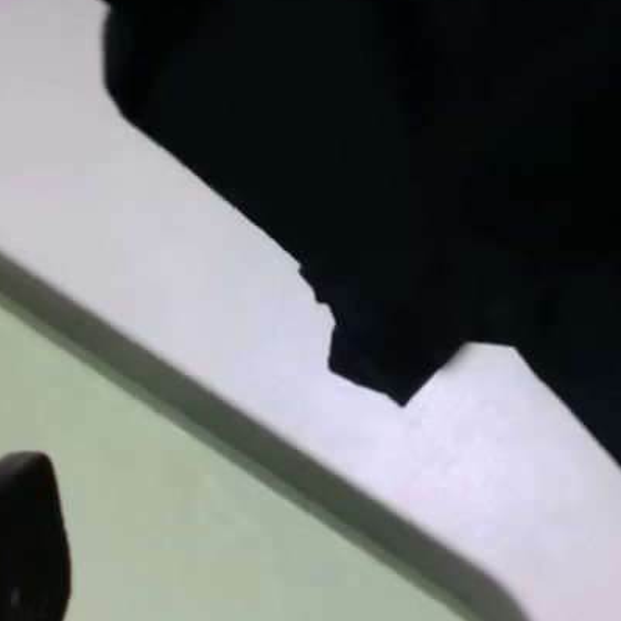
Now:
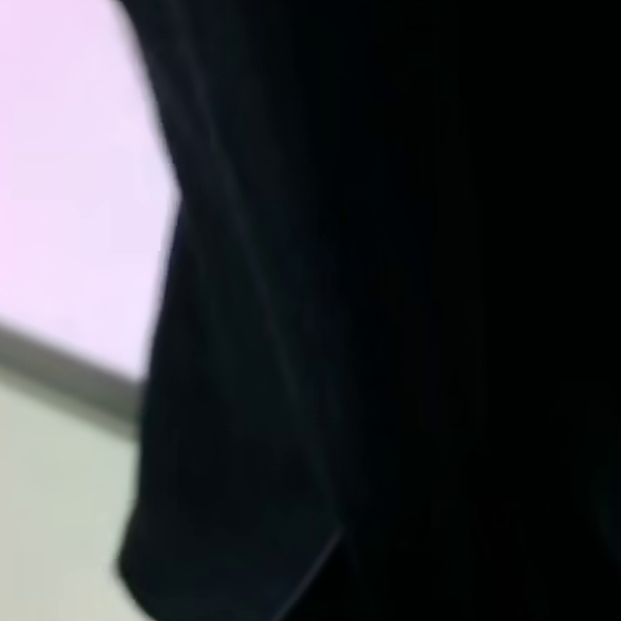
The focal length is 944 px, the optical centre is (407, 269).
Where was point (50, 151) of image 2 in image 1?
[116, 167]
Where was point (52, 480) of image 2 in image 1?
[5, 431]
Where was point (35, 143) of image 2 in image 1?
[103, 156]
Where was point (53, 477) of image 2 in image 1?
[8, 429]
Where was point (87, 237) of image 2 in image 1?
[124, 243]
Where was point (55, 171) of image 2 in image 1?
[113, 183]
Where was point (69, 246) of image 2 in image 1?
[102, 245]
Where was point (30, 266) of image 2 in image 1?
[55, 249]
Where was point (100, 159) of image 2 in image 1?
[162, 188]
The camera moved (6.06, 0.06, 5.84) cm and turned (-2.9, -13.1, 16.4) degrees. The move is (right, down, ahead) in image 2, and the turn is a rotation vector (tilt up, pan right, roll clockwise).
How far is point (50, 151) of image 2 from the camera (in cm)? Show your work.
In image 1: (116, 167)
Lens distortion: small
Without the rotation = (116, 167) rotated by (2.9, 13.1, -16.4) degrees = (314, 178)
Disparity in x = 314 - 50 = 264 px
Pixels from centre = 314 - 407 = -93 px
Depth = (focal length * move right - pixels from centre * move ahead) / disparity = (944 * 6.06 - (-93) * 5.84) / 264 = (5720.64 - (-543.12)) / 264 = 6263.76 / 264 = 23.7 cm
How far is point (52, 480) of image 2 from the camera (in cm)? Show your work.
In image 1: (5, 431)
Lens distortion: small
Without the rotation = (5, 431) rotated by (2.9, 13.1, -16.4) degrees = (291, 444)
Disparity in x = 291 - 52 = 239 px
Pixels from centre = 291 - 407 = -116 px
Depth = (focal length * move right - pixels from centre * move ahead) / disparity = (944 * 6.06 - (-116) * 5.84) / 239 = (5720.64 - (-677.44)) / 239 = 6398.08 / 239 = 26.8 cm
